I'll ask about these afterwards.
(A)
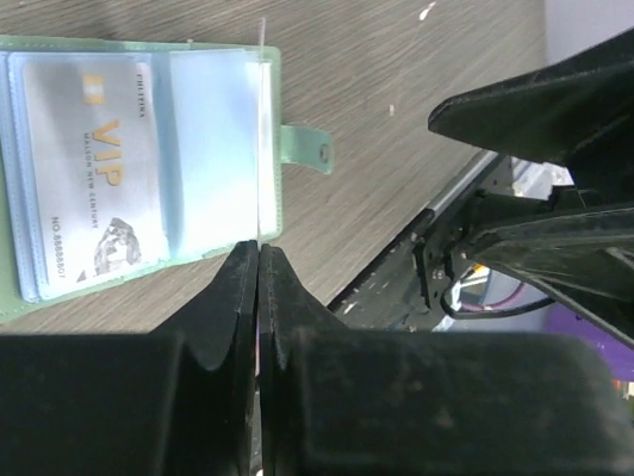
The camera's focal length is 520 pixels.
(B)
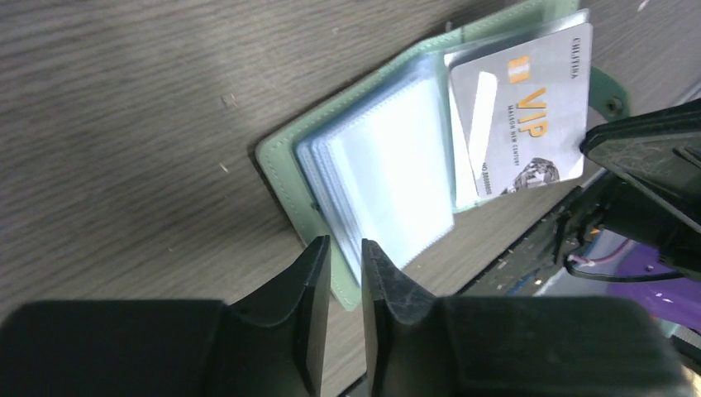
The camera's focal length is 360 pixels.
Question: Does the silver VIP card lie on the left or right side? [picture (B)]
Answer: right

